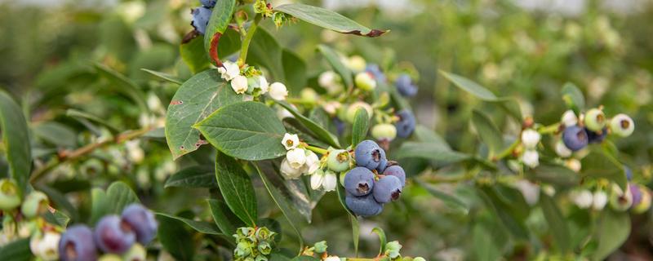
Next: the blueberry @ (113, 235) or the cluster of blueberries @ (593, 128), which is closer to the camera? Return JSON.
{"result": "blueberry"}
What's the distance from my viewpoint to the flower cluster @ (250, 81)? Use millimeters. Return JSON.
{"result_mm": 455}
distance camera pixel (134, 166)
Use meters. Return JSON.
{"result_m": 0.644}
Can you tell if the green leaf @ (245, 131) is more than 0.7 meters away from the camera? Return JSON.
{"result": false}
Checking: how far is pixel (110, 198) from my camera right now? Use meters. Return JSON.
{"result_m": 0.404}
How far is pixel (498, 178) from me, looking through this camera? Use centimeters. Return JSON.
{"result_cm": 61.3}
